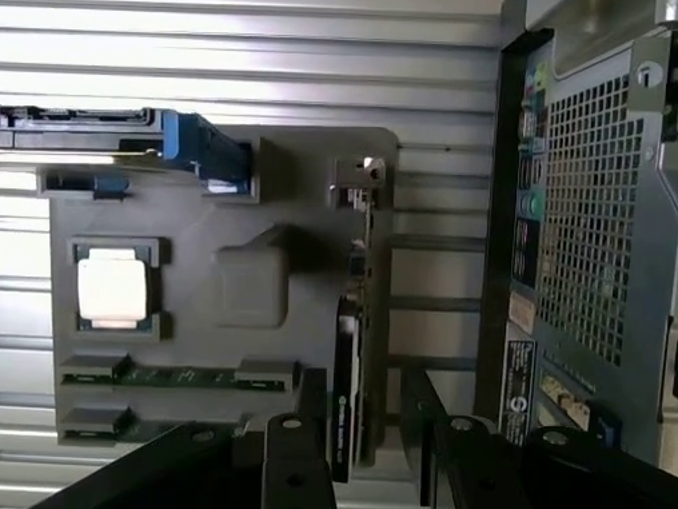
(1) Compute the norm of the vector from the gpu at (350, 361) to the point at (86, 83).
Solution: 241 mm
(2) Compute the norm of the vector from the point at (244, 102) to the point at (115, 309).
Solution: 151 mm
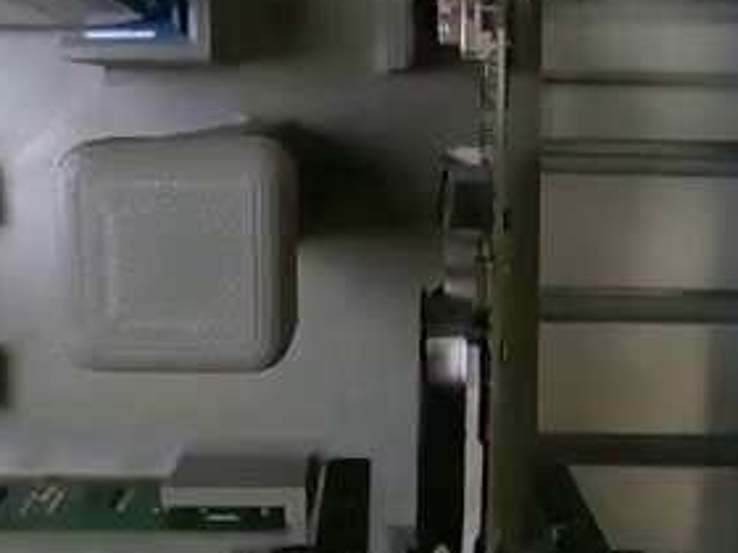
(3) Compute the norm of the vector from the upright gpu at (441, 443) to the point at (222, 30).
Solution: 105 mm
(4) Compute the norm of the vector from the point at (436, 69) to the point at (69, 251).
Solution: 151 mm
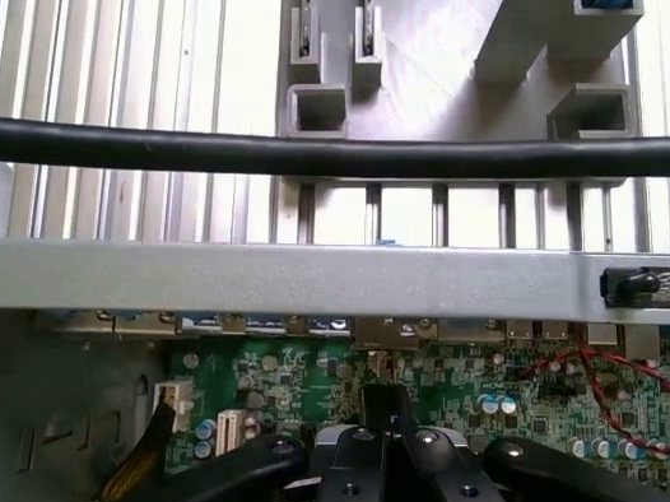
(5) Compute the norm of the vector from the point at (652, 28) to the motherboard at (484, 372).
Solution: 245 mm
(6) Compute the norm of the vector from the point at (352, 293) to the case wall at (320, 277).
Solution: 8 mm
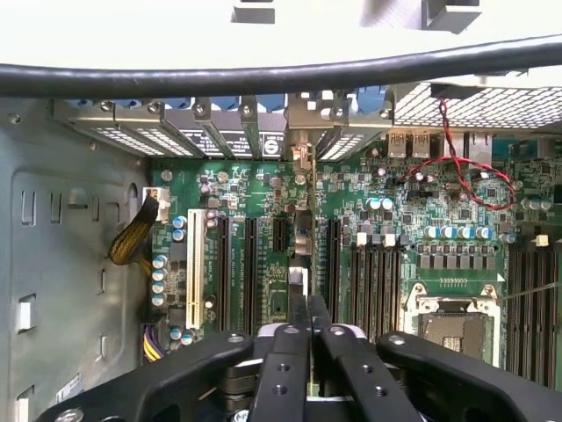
(7) Compute the norm of the vector from the point at (545, 193) to the point at (336, 381).
Solution: 268 mm
(8) Compute the norm of the vector from the point at (175, 339) to the point at (272, 51).
Solution: 218 mm
